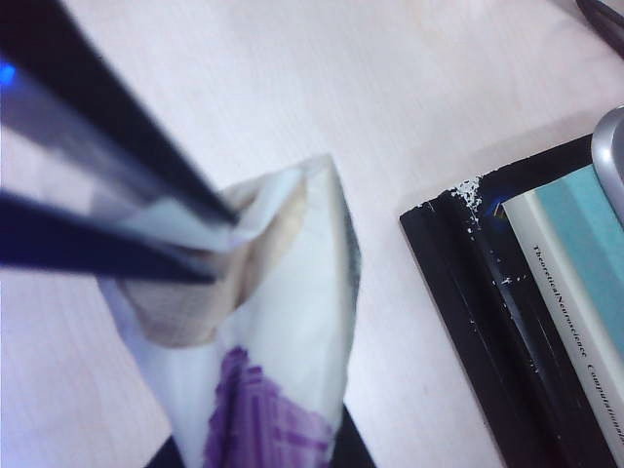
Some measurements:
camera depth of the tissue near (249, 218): 82 millimetres
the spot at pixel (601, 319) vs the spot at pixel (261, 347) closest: The spot at pixel (261, 347)
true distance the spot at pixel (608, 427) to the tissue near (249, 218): 228 millimetres
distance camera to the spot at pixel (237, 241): 82 millimetres
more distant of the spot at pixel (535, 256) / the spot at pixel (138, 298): The spot at pixel (535, 256)
